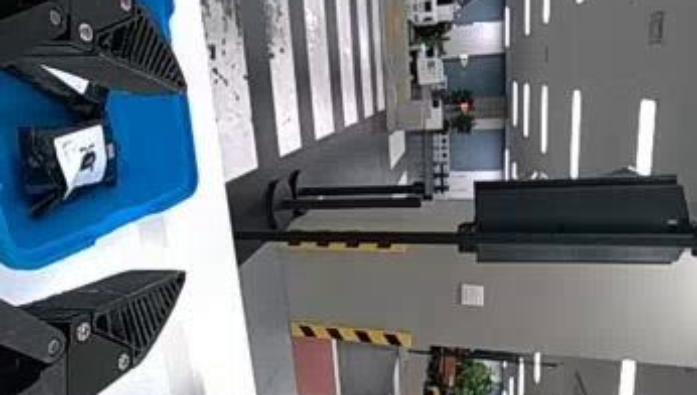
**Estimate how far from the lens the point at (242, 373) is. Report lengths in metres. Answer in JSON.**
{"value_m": 0.756}

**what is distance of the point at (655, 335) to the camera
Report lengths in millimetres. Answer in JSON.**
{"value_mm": 2362}

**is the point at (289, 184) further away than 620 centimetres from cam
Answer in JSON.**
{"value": false}

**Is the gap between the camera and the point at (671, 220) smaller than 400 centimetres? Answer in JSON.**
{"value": true}

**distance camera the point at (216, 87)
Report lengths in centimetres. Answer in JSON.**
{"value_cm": 205.1}

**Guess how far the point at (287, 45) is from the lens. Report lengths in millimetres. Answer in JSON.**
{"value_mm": 2886}

